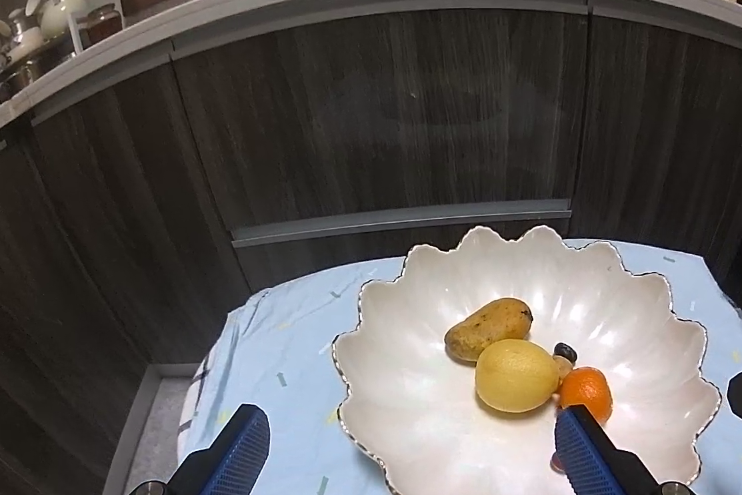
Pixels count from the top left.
For the lemon at (515, 370), the width is 60 mm.
